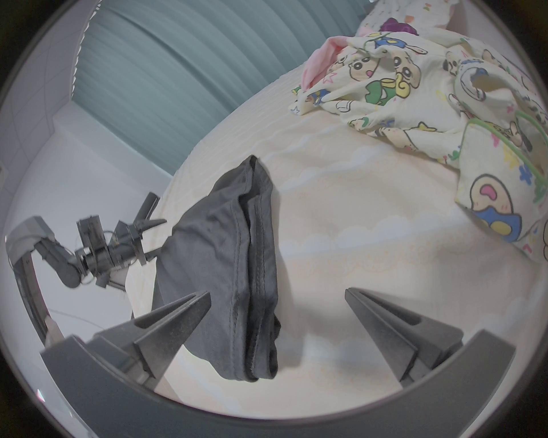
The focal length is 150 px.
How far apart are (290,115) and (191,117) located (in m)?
1.730

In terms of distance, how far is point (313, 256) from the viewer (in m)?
0.113

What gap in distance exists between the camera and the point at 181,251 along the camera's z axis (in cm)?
19.5

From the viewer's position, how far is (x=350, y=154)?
133mm

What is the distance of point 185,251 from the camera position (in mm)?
188

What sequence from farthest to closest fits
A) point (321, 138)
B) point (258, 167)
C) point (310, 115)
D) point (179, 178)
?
1. point (179, 178)
2. point (310, 115)
3. point (258, 167)
4. point (321, 138)

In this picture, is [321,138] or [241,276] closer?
[241,276]

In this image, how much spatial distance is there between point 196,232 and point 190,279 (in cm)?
6.4

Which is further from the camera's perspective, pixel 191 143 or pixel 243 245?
pixel 191 143

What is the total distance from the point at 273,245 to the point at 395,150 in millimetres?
142

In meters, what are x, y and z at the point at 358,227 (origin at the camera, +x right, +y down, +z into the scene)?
(0.063, 0.006, 0.101)

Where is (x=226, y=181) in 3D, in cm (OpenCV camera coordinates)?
(-7.1, -5.7, 21.6)

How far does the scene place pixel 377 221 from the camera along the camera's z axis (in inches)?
3.68

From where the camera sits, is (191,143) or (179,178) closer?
(179,178)

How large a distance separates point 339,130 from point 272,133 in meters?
0.156

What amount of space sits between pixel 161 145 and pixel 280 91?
2106 mm

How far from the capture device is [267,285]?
4.40 inches

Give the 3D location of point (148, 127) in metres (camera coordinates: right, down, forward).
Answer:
(-1.661, -1.225, 1.395)

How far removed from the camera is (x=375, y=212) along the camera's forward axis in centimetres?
9.7

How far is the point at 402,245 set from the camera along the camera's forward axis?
0.252 feet

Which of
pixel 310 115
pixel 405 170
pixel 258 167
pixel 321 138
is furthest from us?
pixel 310 115

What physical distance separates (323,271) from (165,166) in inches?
109.99

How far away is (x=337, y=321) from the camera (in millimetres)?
79
